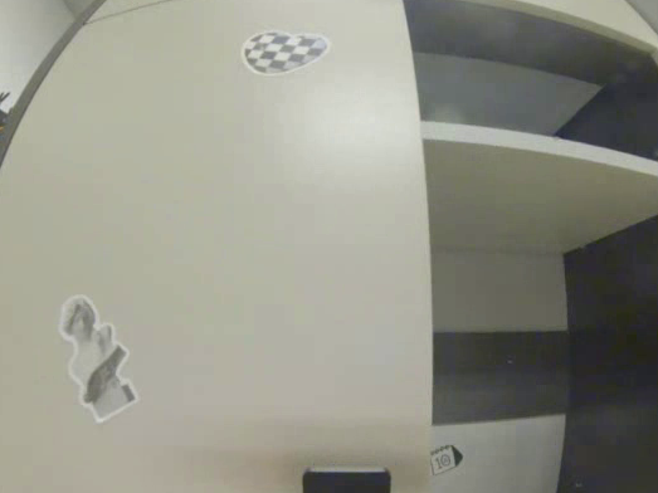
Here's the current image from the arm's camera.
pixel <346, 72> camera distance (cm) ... 20.3
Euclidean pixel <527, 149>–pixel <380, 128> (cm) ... 10.9
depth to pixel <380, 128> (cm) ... 18.9
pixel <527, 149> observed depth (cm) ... 23.0
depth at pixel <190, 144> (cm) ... 19.2
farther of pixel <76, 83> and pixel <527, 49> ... pixel <527, 49>
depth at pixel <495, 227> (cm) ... 38.9
